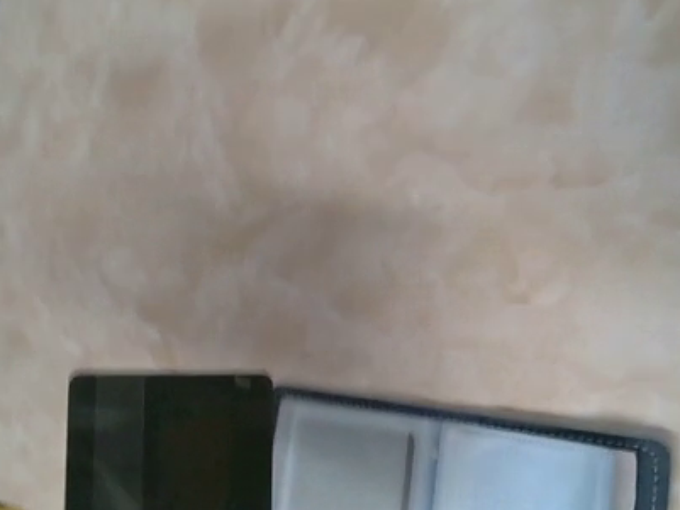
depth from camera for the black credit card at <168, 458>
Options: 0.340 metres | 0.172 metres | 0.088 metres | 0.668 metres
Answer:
0.172 metres
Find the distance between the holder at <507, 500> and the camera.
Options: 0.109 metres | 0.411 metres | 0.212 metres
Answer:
0.212 metres
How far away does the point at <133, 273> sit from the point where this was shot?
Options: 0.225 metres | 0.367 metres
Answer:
0.367 metres
